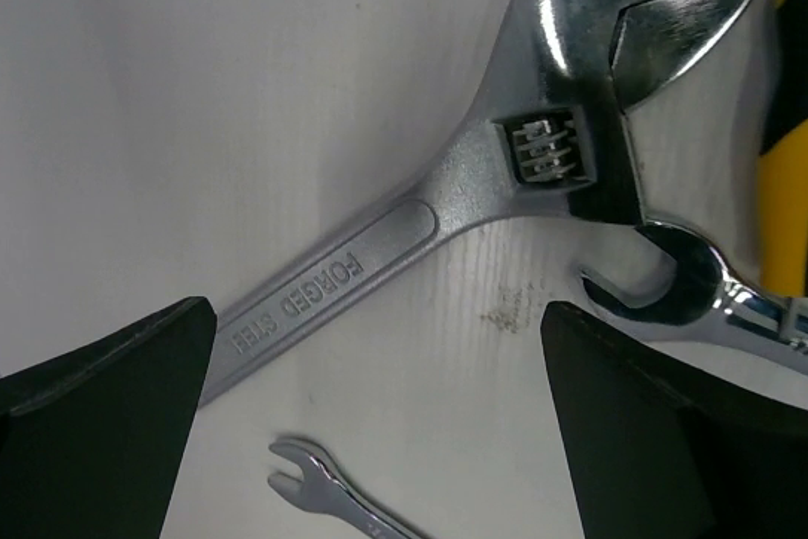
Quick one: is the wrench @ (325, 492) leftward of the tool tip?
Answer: yep
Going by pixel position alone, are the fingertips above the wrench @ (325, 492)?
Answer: yep
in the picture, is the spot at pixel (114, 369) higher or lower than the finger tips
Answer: lower
